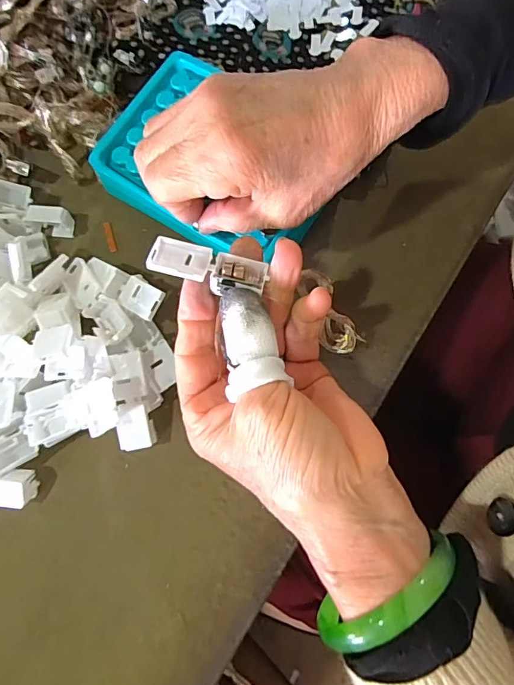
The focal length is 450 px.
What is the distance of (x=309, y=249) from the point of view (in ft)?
0.969

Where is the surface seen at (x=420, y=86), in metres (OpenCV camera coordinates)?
(0.075, -0.117, 0.199)

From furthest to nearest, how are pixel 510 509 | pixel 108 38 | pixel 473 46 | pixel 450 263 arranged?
pixel 108 38 > pixel 450 263 > pixel 510 509 > pixel 473 46

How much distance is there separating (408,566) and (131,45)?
0.374 m

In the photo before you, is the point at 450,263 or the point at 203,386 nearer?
the point at 203,386

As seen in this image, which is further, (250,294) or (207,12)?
(207,12)

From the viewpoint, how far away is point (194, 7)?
343 mm

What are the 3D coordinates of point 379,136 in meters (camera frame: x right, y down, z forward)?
(0.058, -0.097, 0.208)

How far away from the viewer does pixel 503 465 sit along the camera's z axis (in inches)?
10.38

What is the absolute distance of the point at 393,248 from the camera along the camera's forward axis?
0.949 feet

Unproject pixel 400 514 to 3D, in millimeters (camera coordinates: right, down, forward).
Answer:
(64, 76, 201)

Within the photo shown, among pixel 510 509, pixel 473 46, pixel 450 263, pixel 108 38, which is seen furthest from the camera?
pixel 108 38

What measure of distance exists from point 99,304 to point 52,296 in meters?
0.030

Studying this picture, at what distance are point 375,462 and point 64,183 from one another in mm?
274

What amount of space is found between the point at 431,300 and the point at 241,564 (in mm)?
191

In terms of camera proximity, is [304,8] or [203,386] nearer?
[203,386]

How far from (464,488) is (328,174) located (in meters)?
0.207

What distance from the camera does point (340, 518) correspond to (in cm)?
18.9

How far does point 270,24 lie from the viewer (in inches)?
13.16

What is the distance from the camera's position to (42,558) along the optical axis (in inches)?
10.33

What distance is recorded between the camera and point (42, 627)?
0.253 meters

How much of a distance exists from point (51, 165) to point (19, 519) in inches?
9.06

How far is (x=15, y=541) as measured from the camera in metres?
0.267
